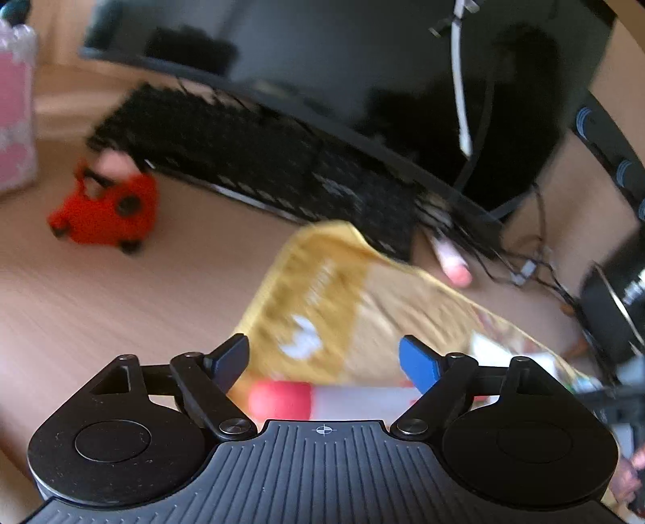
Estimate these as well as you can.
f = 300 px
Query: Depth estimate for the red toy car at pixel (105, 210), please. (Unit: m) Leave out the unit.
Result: 0.180
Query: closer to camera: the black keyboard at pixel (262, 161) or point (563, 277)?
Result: black keyboard at pixel (262, 161)
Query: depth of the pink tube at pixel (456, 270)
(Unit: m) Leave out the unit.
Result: 0.364
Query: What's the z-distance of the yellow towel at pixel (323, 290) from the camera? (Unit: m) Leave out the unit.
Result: 0.274
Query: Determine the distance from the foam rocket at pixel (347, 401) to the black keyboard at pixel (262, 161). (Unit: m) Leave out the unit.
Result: 0.253
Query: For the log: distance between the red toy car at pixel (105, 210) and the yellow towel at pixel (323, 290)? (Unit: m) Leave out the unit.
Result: 0.198
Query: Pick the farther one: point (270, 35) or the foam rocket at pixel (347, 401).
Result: point (270, 35)
